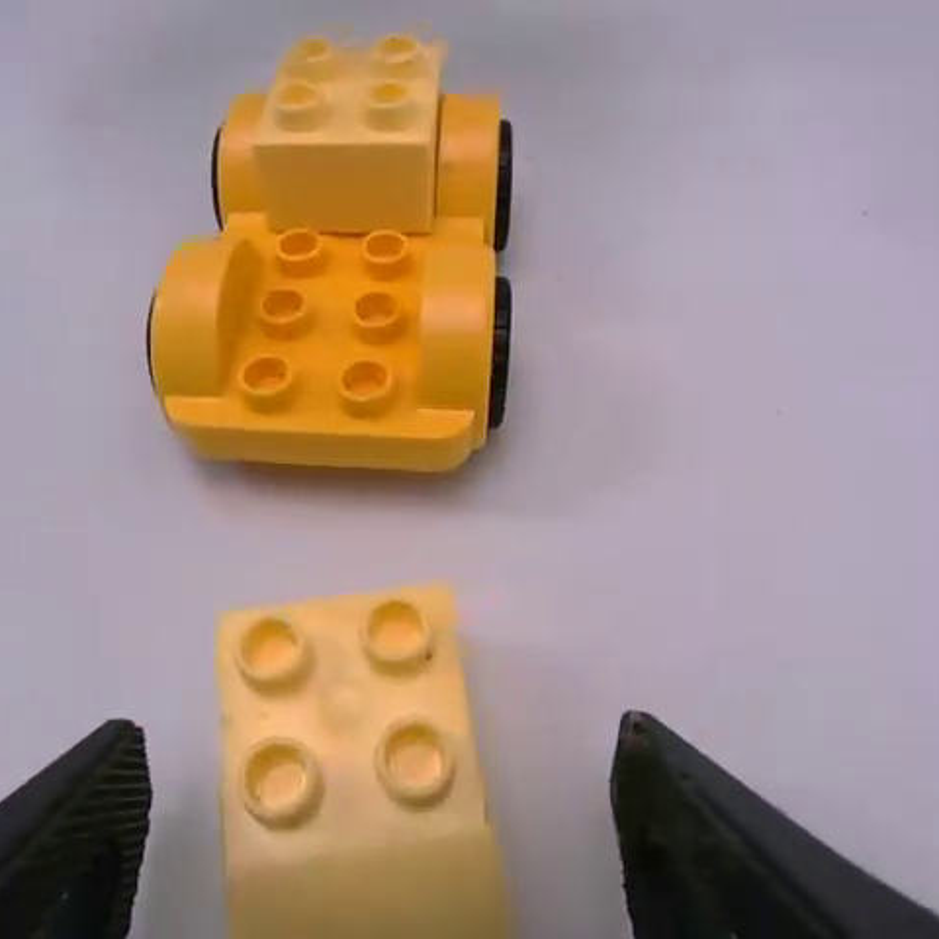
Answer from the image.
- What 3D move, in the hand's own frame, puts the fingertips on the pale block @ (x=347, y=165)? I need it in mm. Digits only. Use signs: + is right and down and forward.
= (-6, -63, 77)
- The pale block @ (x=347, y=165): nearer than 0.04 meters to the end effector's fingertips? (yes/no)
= No
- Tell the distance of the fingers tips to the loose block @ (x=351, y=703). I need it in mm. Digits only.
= 8
